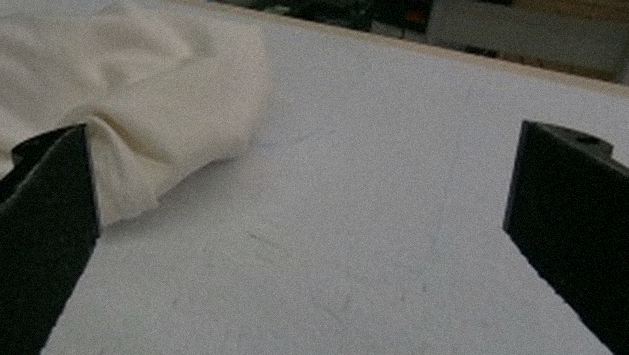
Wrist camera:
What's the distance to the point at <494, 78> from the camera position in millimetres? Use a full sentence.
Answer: Along the camera's viewing axis, the point at <494, 78> is 383 millimetres out.
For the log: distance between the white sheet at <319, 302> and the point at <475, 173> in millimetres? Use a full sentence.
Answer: Between the white sheet at <319, 302> and the point at <475, 173>, the distance is 125 millimetres.
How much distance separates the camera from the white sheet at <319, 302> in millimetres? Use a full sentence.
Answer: The camera is separated from the white sheet at <319, 302> by 178 millimetres.
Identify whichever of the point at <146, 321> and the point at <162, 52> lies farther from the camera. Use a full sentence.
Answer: Of the point at <146, 321> and the point at <162, 52>, the more remote from the camera is the point at <162, 52>.
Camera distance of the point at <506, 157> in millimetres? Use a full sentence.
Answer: The range from the camera to the point at <506, 157> is 282 millimetres.
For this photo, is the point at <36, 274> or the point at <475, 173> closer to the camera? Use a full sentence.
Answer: Out of the point at <36, 274> and the point at <475, 173>, closest to the camera is the point at <36, 274>.
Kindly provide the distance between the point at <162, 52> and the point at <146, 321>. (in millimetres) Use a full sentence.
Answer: The estimated distance from the point at <146, 321> to the point at <162, 52> is 116 millimetres.
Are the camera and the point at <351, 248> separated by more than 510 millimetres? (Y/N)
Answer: N
